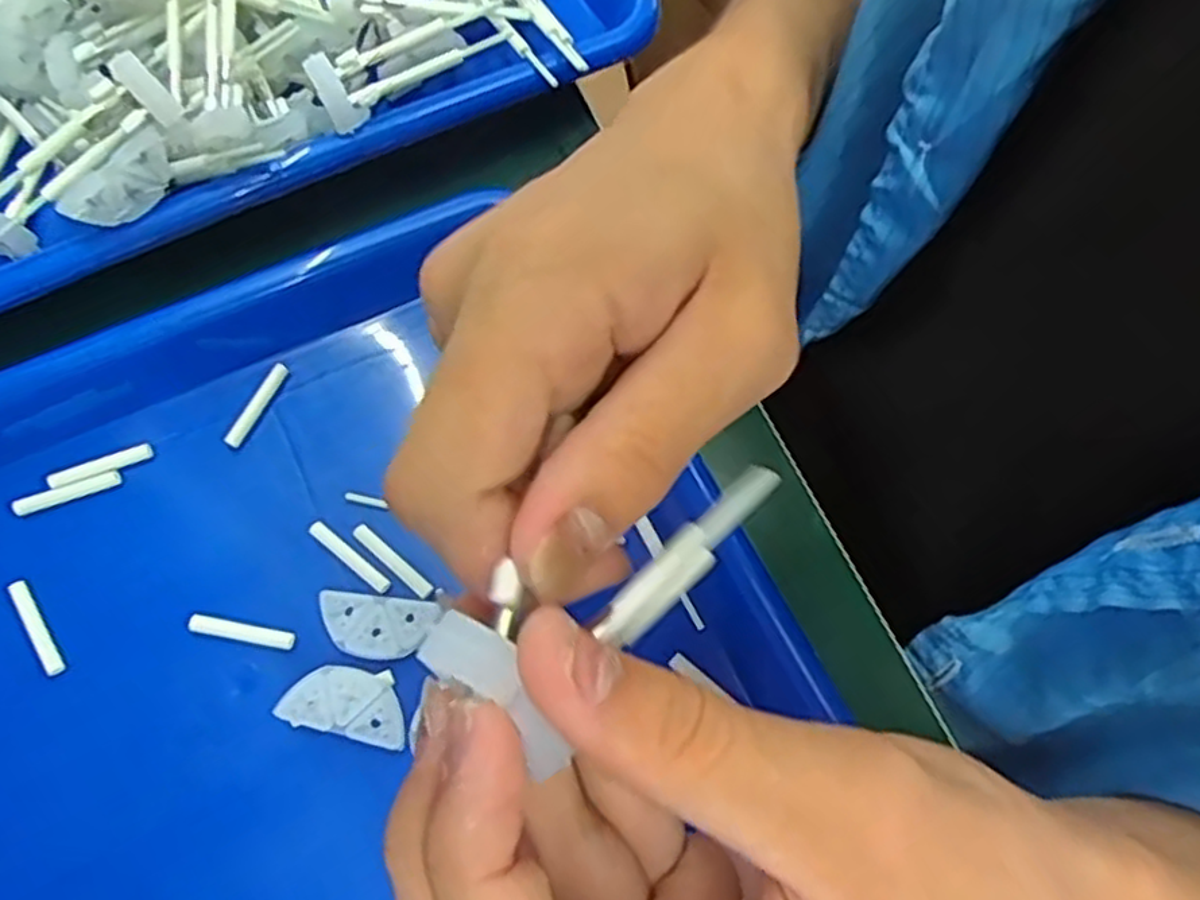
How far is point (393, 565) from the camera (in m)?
0.286
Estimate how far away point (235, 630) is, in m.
0.276
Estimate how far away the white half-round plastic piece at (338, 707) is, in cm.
26.9
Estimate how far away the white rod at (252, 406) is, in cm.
30.5
